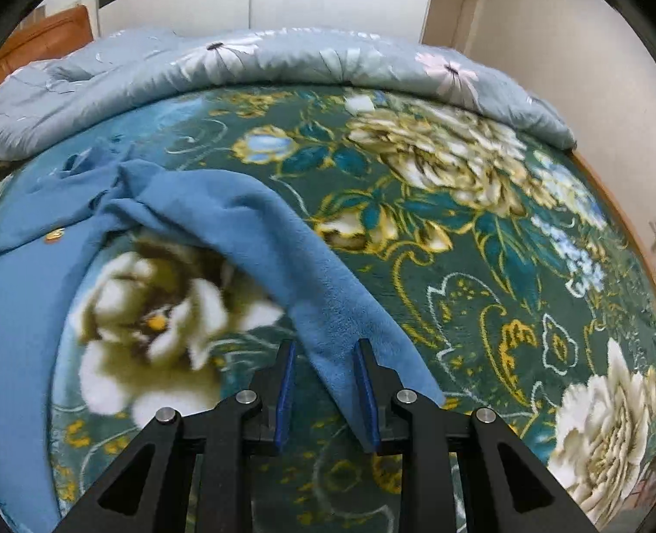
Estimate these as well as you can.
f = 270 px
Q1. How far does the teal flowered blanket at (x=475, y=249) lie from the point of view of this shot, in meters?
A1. 0.188 meters

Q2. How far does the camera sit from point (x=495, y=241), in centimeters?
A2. 19.7 centimeters

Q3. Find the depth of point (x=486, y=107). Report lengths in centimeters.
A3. 38.5 centimeters

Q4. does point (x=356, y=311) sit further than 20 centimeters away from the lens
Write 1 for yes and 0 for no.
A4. 0

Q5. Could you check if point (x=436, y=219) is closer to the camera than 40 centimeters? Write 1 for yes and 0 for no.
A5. 1

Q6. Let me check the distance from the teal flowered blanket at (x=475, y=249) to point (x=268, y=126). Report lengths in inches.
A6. 10.2 inches

